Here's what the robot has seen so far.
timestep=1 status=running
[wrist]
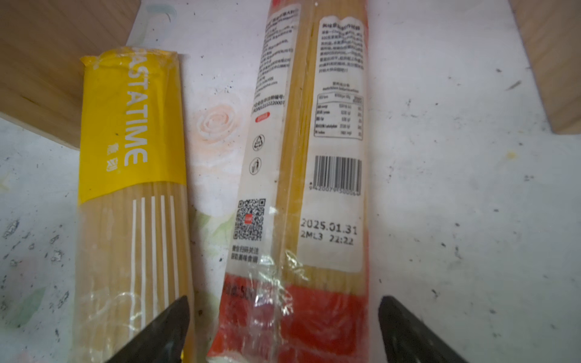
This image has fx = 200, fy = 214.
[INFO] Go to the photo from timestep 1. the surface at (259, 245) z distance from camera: 11 cm
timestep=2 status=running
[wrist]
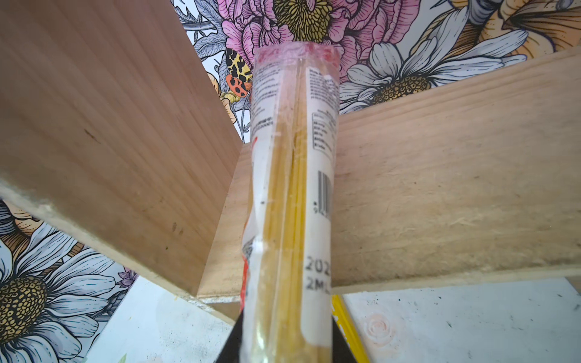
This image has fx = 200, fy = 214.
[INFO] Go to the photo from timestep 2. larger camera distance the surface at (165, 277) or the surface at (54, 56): The surface at (165, 277)
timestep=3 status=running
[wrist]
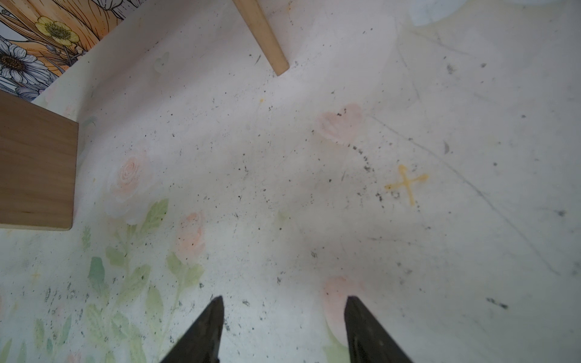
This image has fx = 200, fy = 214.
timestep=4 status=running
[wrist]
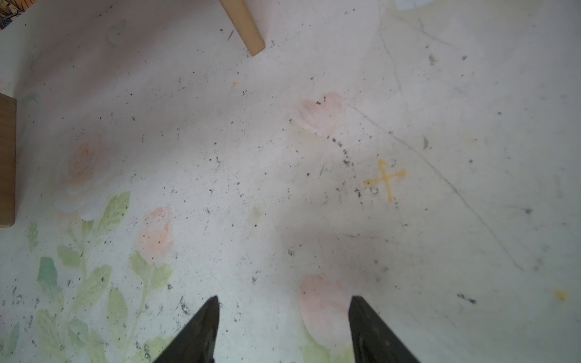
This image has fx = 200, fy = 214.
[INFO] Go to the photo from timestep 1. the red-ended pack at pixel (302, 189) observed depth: 11 cm
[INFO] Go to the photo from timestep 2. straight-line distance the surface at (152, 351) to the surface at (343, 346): 46 cm
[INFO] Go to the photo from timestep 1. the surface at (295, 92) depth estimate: 13 cm
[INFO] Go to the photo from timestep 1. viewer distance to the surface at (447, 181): 13 cm
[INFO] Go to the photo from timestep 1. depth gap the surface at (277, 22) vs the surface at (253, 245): 5 cm
